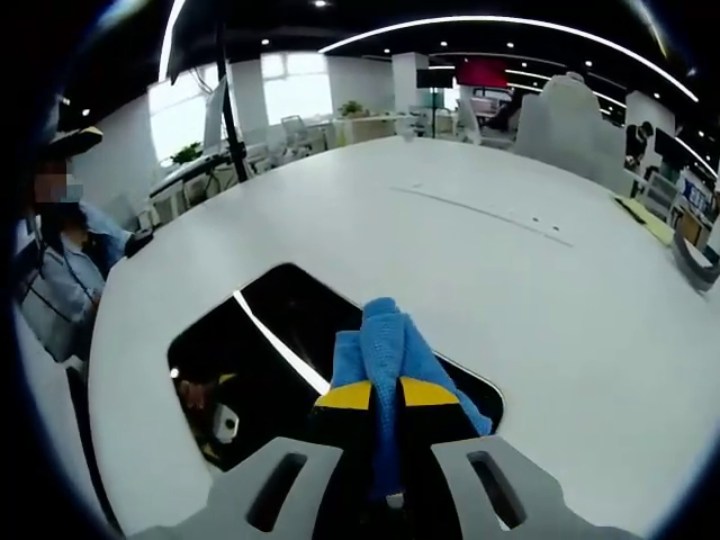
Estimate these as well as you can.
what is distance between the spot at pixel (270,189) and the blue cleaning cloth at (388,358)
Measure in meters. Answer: 0.477
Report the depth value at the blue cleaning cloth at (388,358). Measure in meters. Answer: 0.114
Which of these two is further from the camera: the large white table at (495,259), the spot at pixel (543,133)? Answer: spot at pixel (543,133)
